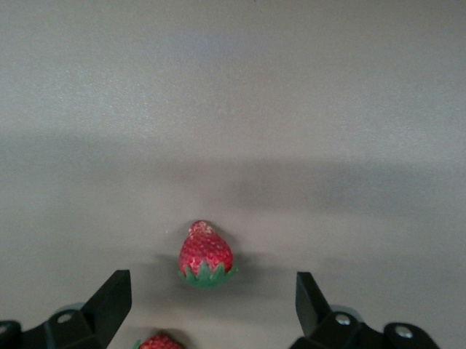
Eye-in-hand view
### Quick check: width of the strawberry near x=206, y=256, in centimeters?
I'd put it at 3.1 cm.

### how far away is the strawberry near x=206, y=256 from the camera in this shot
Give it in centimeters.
Around 14.9 cm.

